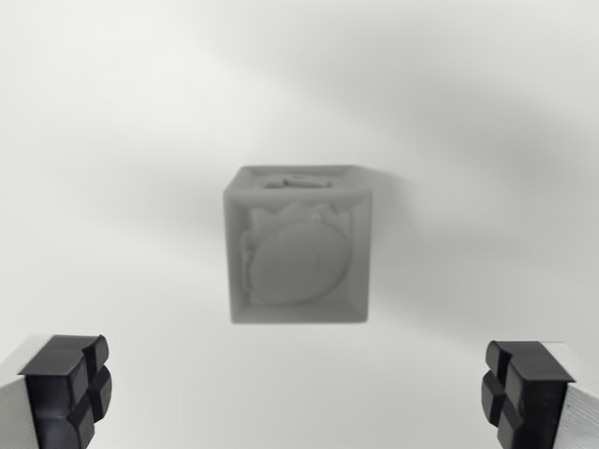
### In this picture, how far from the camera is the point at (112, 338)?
Depth: 24.8 cm.

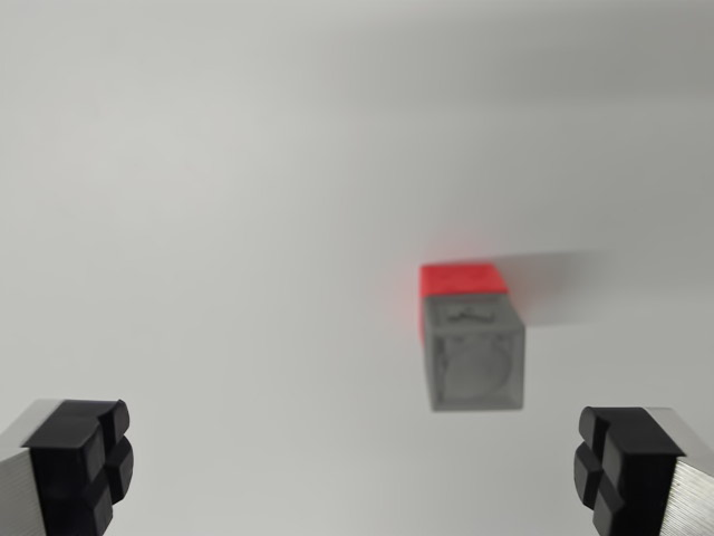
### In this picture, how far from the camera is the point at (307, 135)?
Depth: 38.9 cm.

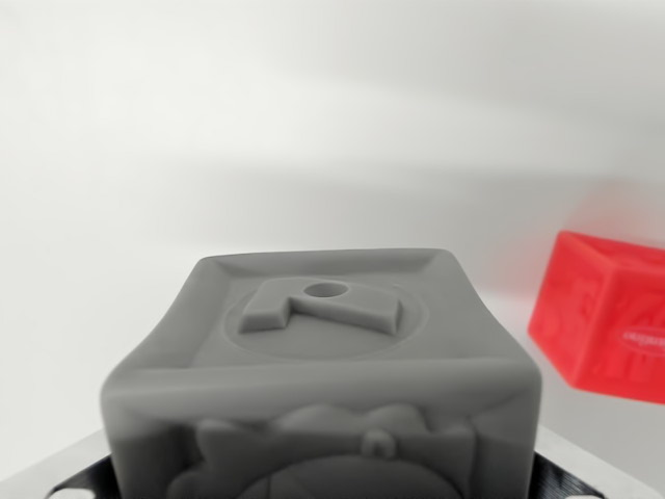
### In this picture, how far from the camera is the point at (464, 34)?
Depth: 22.4 cm.

